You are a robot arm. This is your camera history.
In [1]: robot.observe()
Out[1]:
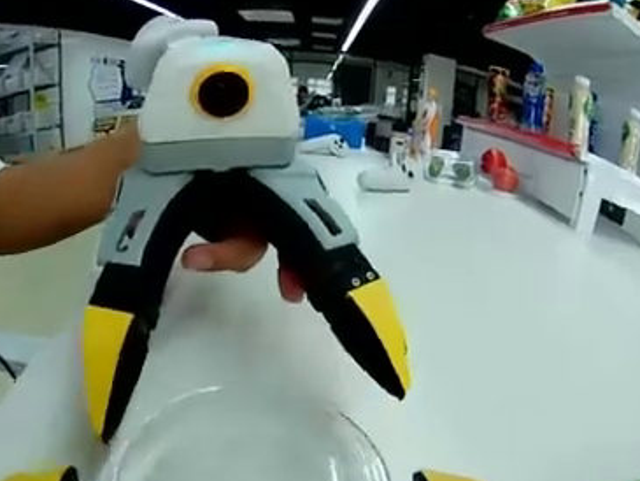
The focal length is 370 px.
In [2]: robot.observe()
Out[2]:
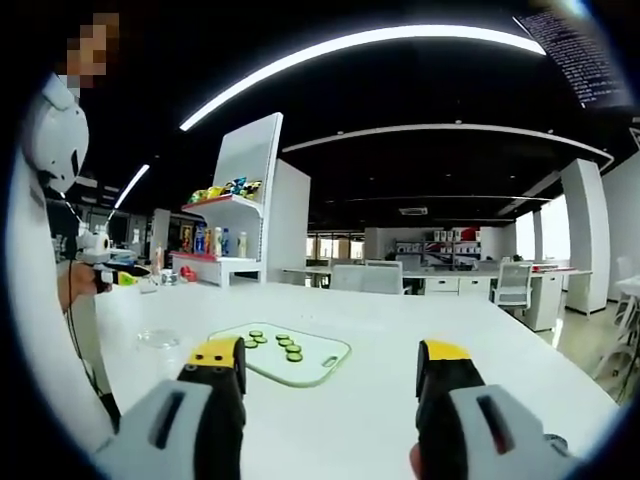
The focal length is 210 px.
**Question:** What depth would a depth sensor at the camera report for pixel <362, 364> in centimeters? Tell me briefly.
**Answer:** Close to 34.1 cm.

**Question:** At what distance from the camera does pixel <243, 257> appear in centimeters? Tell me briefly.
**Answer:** It's roughly 132.4 cm from the lens.

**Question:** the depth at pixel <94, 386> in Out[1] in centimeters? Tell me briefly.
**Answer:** Looks like 10.1 cm.

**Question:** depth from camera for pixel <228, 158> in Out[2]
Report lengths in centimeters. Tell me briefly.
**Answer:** I'd estimate 163.5 cm.

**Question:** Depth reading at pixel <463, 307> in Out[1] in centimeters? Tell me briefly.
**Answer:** Estimated at 28.8 cm.

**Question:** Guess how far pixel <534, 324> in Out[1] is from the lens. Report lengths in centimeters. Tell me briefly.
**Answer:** Around 28.0 cm.

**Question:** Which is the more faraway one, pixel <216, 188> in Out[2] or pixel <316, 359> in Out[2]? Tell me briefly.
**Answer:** Pixel <216, 188> in Out[2] is deeper.

